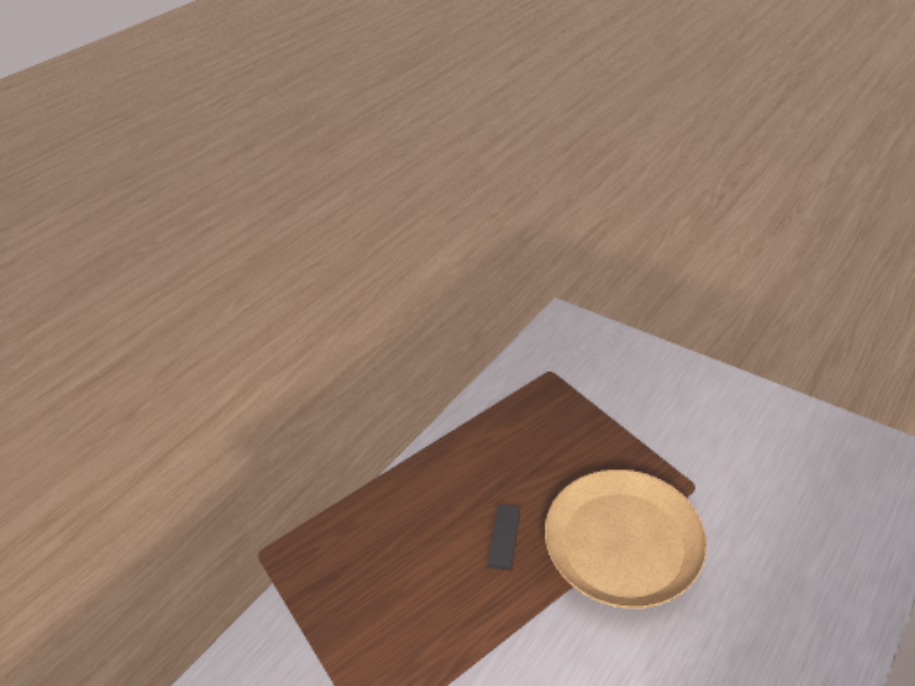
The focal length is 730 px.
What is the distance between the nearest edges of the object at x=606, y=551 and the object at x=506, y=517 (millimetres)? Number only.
42
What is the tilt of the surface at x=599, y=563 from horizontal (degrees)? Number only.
0
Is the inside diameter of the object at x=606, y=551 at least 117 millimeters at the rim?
Yes
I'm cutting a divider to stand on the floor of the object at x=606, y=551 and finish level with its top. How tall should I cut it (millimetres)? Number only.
23
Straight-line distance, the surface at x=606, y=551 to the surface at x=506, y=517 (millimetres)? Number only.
144
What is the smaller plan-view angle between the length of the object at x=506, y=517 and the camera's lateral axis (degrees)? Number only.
79
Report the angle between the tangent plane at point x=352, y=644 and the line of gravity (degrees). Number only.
90
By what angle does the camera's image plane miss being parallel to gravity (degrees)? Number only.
42
